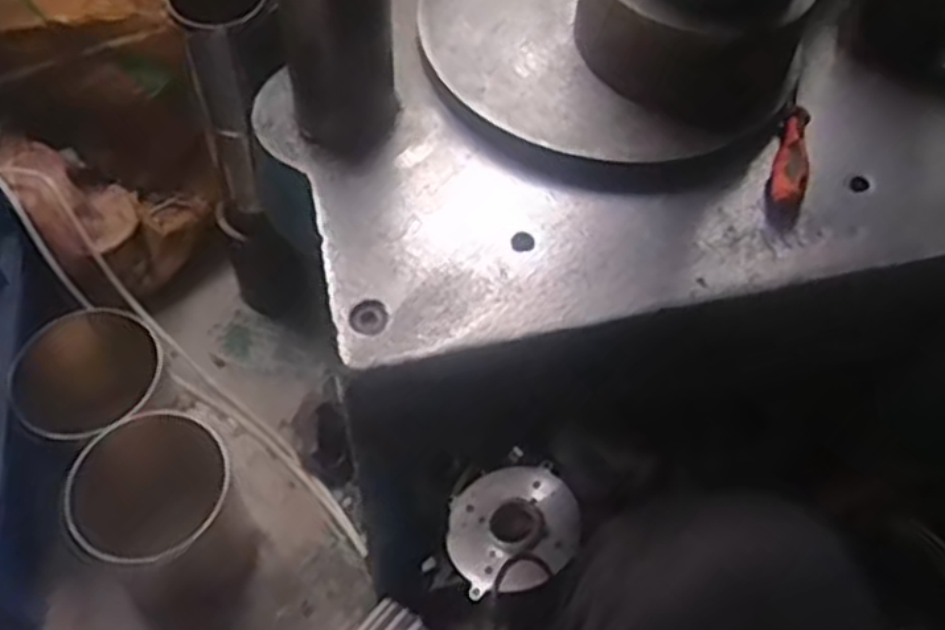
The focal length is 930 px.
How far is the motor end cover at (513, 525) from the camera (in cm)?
82.8
